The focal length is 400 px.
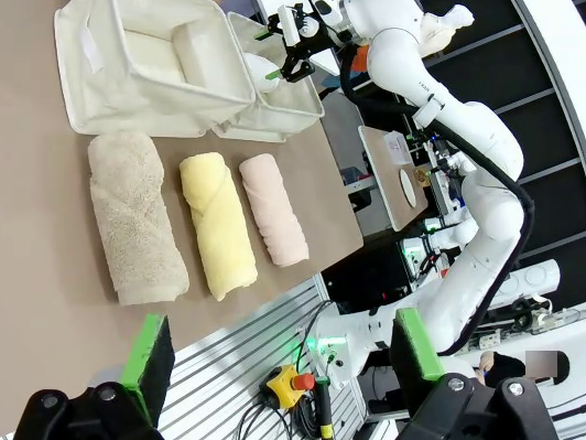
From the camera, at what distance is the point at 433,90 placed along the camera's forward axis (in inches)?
24.90

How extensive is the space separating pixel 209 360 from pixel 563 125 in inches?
174.42

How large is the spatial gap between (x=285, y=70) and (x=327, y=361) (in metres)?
0.731

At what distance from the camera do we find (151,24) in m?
0.606

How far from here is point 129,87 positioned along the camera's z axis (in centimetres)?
42.9

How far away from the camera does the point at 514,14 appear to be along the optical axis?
3.589 m

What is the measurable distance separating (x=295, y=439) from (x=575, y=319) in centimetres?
410.3

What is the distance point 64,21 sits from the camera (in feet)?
1.503

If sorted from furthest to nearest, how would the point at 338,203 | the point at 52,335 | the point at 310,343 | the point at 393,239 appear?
1. the point at 393,239
2. the point at 338,203
3. the point at 310,343
4. the point at 52,335

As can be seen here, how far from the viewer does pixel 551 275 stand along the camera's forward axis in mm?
3448

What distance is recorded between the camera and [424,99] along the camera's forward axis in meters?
0.641

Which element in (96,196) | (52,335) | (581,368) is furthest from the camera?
(581,368)

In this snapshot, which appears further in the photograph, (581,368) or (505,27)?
(505,27)

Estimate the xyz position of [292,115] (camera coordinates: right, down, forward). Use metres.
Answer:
(0.000, -0.212, 0.793)

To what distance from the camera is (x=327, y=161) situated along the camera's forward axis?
118.5 centimetres

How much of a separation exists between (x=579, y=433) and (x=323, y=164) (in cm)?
263.0

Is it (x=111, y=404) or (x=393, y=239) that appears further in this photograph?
(x=393, y=239)

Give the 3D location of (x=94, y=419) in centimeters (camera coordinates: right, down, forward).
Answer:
(-5.1, 5.3, 8.6)

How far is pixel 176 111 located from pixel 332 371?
78.4 centimetres

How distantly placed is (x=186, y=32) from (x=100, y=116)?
28.8 cm

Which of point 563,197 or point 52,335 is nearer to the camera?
point 52,335

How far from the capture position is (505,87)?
3848 mm

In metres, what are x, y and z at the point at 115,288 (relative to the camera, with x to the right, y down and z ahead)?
(-0.205, 0.080, 0.427)
